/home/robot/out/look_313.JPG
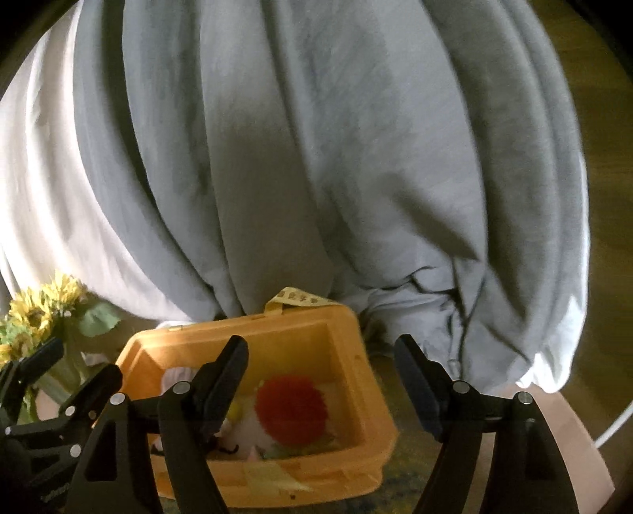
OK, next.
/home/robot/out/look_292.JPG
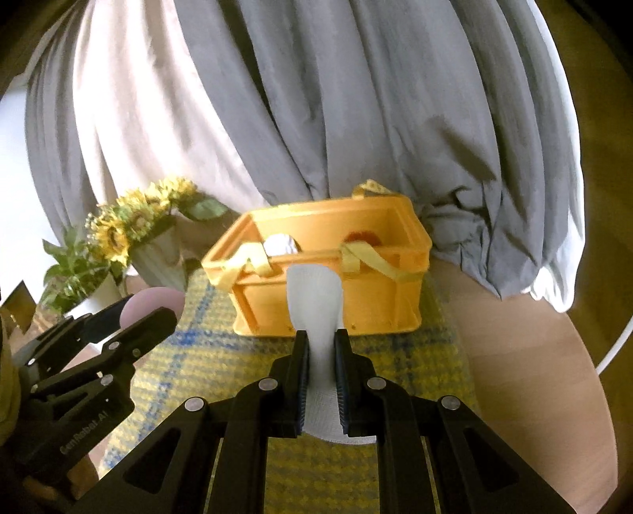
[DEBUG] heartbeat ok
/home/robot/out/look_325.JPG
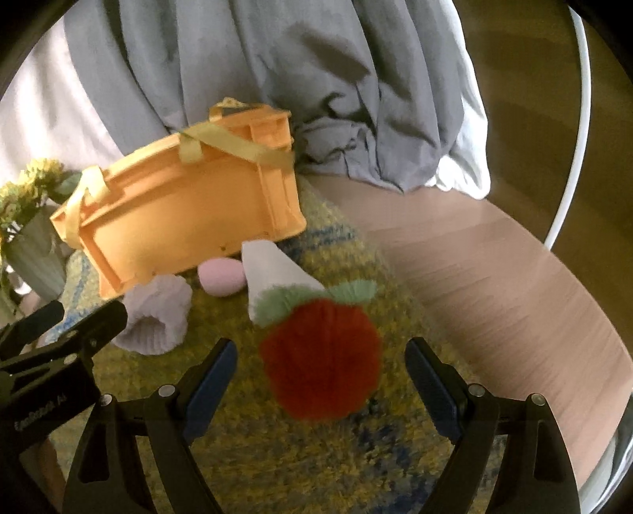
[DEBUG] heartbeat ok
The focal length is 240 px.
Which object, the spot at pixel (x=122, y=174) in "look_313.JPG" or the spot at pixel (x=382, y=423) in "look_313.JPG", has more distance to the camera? spot at pixel (x=122, y=174) in "look_313.JPG"
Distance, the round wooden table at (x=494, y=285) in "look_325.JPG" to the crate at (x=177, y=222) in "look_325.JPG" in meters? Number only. 0.339
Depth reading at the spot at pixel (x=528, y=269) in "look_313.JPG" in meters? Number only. 0.176
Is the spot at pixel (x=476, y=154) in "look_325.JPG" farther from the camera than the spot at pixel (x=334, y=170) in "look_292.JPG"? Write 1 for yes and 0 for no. 0
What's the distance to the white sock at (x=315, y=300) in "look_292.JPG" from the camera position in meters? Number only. 0.125
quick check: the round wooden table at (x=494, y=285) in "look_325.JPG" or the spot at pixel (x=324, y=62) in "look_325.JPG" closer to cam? round wooden table at (x=494, y=285) in "look_325.JPG"
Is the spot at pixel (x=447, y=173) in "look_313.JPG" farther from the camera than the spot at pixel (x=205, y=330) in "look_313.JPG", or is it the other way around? spot at pixel (x=205, y=330) in "look_313.JPG"
